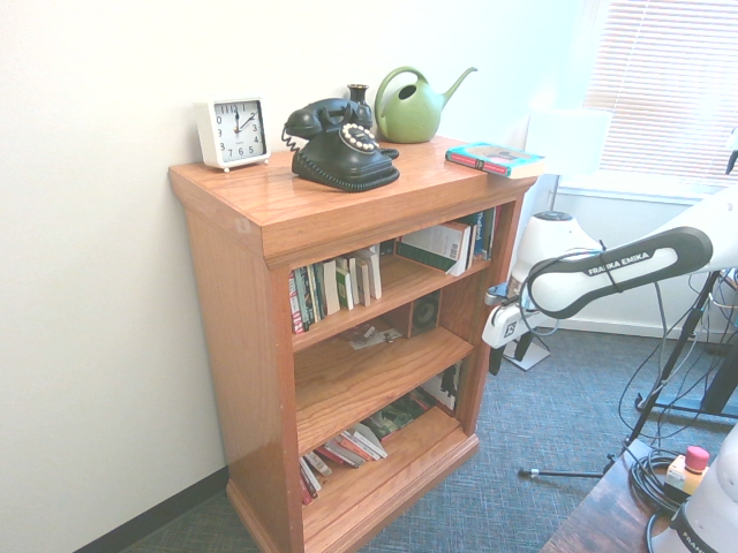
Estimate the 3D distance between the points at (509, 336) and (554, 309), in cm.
17.7
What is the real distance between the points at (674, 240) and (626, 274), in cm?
7.3
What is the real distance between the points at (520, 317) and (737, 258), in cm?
36.1
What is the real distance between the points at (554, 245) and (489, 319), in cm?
17.6
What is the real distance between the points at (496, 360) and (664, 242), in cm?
40.6
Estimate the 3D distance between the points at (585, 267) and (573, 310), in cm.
7.1
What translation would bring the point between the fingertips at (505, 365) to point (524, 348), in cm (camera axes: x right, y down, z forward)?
4.0, -3.7, 0.1
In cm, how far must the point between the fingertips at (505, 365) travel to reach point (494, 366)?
5.5
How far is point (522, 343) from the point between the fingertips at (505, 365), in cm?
5.9
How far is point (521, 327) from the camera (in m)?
0.909
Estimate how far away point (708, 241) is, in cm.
59.2
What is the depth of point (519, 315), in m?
0.876
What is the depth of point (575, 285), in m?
0.697
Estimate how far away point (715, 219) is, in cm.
59.3
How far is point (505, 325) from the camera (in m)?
0.857
